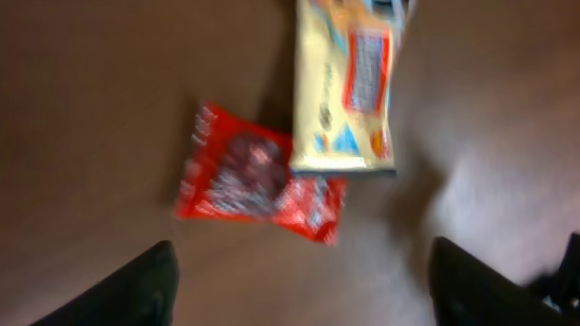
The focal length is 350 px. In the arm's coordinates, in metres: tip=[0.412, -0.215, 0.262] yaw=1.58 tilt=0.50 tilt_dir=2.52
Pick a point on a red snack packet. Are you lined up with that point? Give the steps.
Red snack packet: at (242, 187)
Spot straight below the gripper: (224, 154)
Gap right in the image ≈ 0.017 m
Gap up in the image ≈ -0.032 m
Image right, in the arm's axes = (cos(yaw), sin(yaw)) = (cos(1.58), sin(1.58)) = (-0.009, 1.000)
Image up, in the arm's axes = (-sin(yaw), cos(yaw)) = (-1.000, -0.009)
Move = gap right × image right + gap up × image up = 0.017 × (-0.009, 1.000) + (-0.032) × (-1.000, -0.009) = (0.032, 0.017) m
New position = tip + move = (0.412, -0.215) + (0.032, 0.017) = (0.444, -0.198) m
Distance to move = √(0.032² + 0.017²) = 0.036 m
Lined up (within 0.02 m)? 0.036 ≥ 0.02, so no
